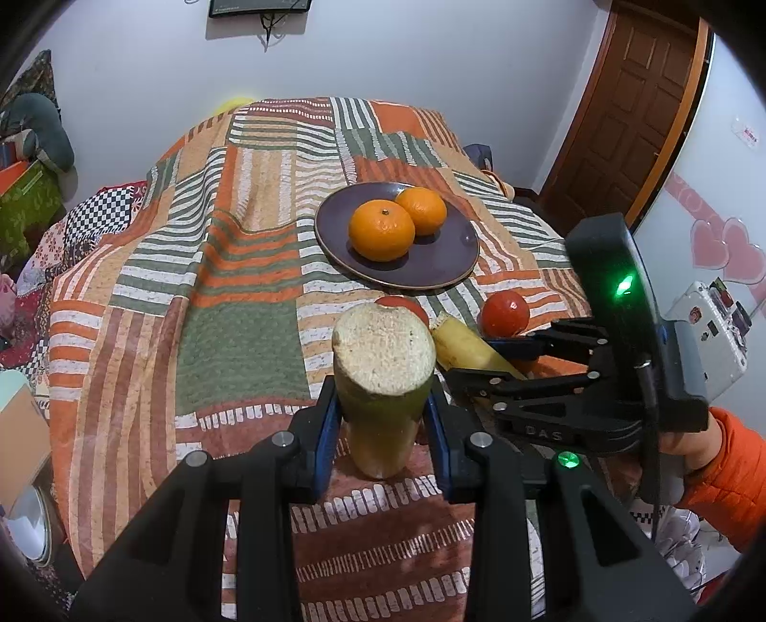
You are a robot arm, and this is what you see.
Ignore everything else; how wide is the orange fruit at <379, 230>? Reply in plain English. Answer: I'd estimate 6.7 cm.
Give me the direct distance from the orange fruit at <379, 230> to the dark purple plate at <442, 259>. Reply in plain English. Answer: My estimate is 9.0 cm.
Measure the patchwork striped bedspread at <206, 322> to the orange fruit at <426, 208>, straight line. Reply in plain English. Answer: That's roughly 25.6 cm.
